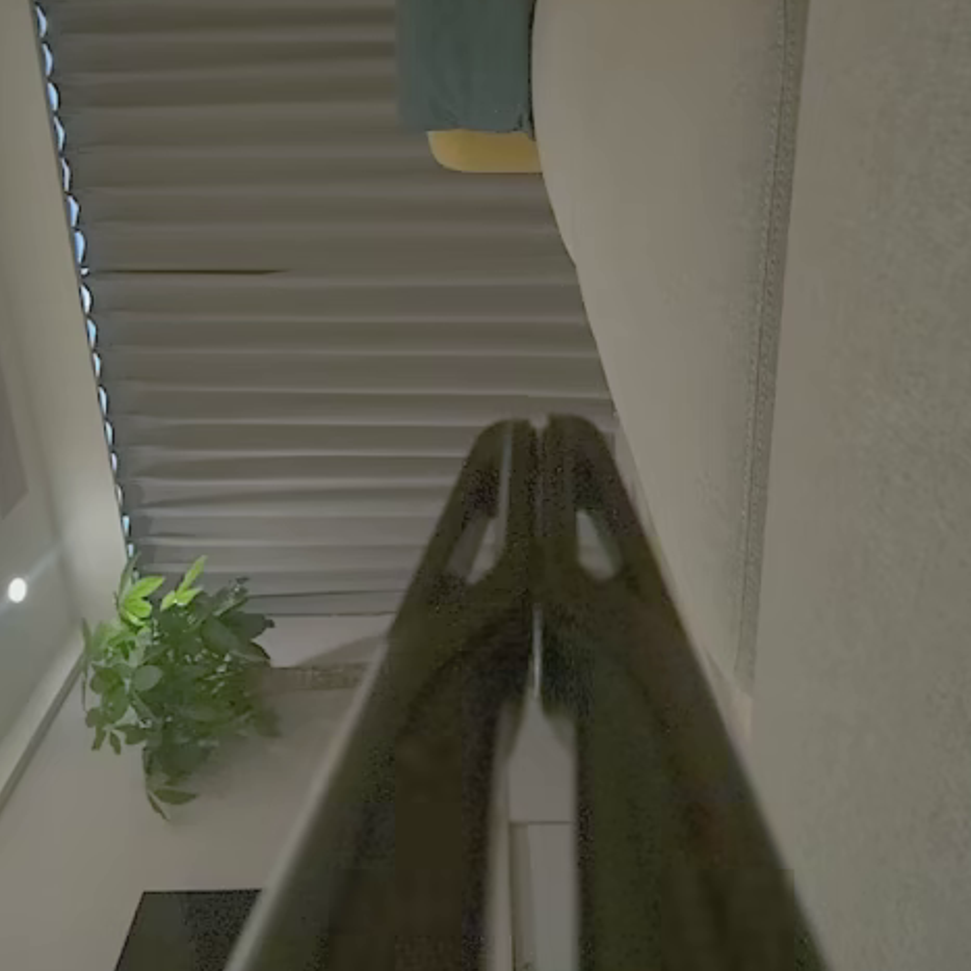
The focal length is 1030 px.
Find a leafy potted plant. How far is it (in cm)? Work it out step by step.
Pixel: (181, 658)
Edge pixels: (176, 586), (185, 802)
Apparent size = √((185 - 176)² + (802 - 586)²) = 216 px
True size ≈ 74.2 cm
Distance from the camera = focal length · true size / apparent size = 1030 · 74.2 / 216 = 353.8 cm
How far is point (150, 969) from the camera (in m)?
2.814
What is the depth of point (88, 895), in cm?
313.0
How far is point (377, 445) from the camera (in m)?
4.172
